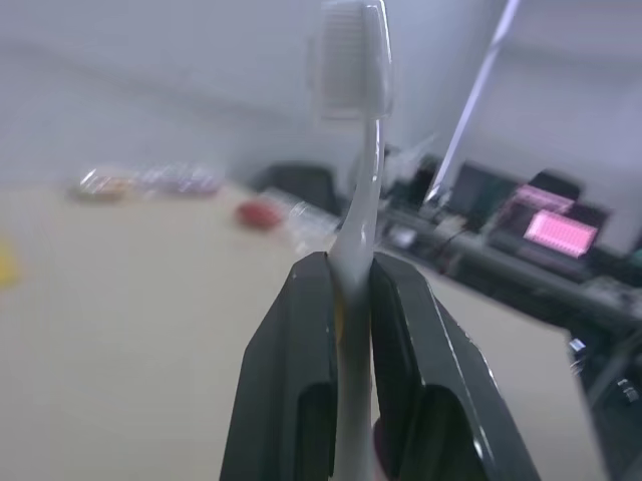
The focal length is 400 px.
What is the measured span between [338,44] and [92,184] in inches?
25.56

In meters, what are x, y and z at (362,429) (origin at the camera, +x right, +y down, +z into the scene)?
(0.009, 0.042, 0.088)

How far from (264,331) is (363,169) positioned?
5.4 cm

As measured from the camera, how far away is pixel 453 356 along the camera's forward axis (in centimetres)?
6.3

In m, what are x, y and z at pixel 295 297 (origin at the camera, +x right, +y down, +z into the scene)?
(-0.005, 0.010, 0.073)

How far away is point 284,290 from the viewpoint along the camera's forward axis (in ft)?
0.258

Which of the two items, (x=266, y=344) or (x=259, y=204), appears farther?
(x=259, y=204)

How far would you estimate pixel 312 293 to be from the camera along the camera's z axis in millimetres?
75

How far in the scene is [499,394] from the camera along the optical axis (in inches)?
2.44

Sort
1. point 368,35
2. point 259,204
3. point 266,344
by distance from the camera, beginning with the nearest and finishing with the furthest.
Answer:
point 266,344
point 368,35
point 259,204

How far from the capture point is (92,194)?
23.99 inches

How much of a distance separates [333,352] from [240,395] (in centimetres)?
1.7

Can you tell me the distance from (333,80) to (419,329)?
0.267 ft

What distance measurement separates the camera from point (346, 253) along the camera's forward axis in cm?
9.1

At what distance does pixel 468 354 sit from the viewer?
6.5cm

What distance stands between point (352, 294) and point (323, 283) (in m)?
0.011

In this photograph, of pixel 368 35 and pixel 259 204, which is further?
pixel 259 204

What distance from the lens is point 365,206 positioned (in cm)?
9.9

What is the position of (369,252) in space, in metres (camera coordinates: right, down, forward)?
(0.011, 0.002, 0.092)

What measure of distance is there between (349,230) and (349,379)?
0.034 meters

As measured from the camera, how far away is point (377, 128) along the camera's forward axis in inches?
4.36

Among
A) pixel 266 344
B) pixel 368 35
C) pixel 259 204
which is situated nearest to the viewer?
pixel 266 344
